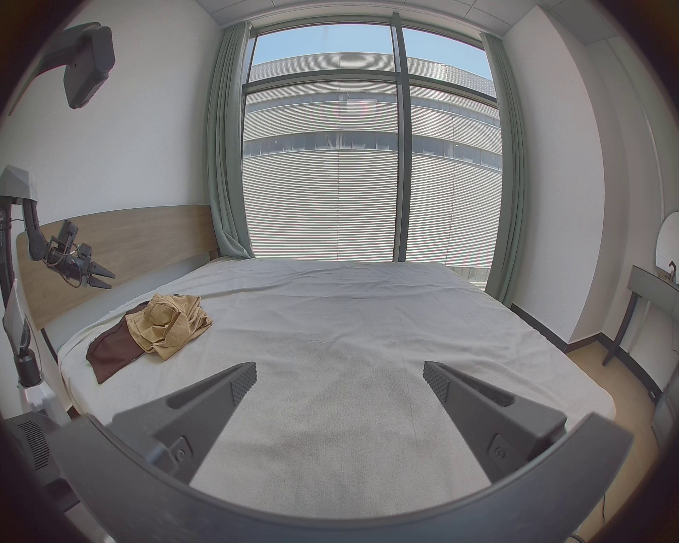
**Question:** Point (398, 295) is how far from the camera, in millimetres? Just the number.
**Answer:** 841

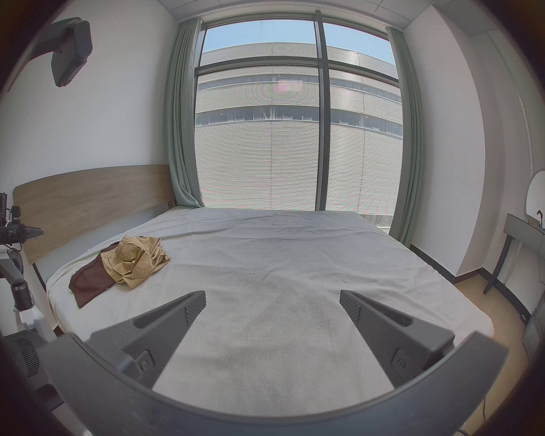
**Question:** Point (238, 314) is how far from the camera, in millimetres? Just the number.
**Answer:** 360

